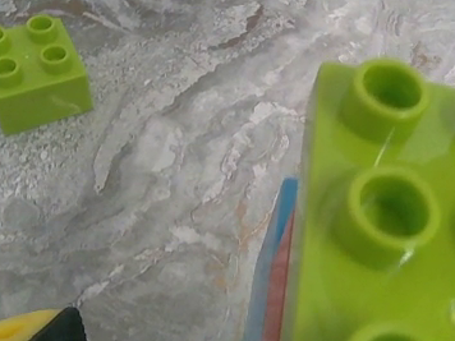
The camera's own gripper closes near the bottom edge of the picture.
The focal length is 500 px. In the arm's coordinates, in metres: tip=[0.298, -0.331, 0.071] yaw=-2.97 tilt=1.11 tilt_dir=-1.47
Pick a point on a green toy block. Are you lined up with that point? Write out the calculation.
Green toy block: at (440, 265)
Where the gripper would land, going straight down: (280, 338)
Offset right in the picture ≈ 0.016 m
Offset up in the picture ≈ 0.000 m
Picture right, in the arm's axes = (cos(yaw), sin(yaw)) = (cos(-2.97), sin(-2.97)) = (-0.985, -0.171)
Picture up, in the arm's axes = (-sin(yaw), cos(yaw)) = (0.171, -0.985)
Move = offset right × picture right + offset up × picture up = 0.016 × (-0.985, -0.171) + 0.000 × (0.171, -0.985) = (-0.016, -0.003) m
Target = tip + move = (0.298, -0.331) + (-0.016, -0.003) = (0.282, -0.334) m
Distance to move = √((-0.016)² + (-0.003)²) = 0.016 m
Lined up (within 0.02 m)? 0.016 < 0.02, so yes
